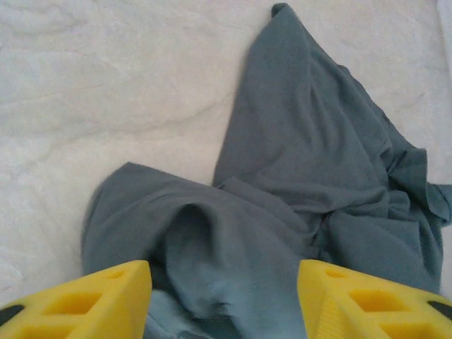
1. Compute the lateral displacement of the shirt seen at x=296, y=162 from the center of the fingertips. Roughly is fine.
0.09 m to the right
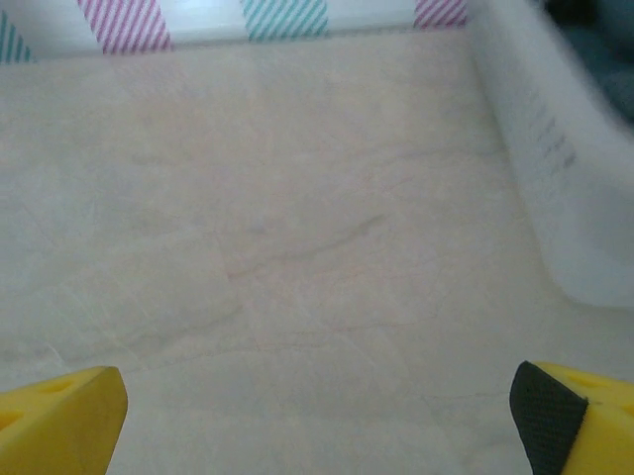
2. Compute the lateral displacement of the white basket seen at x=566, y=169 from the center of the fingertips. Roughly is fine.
0.09 m to the right
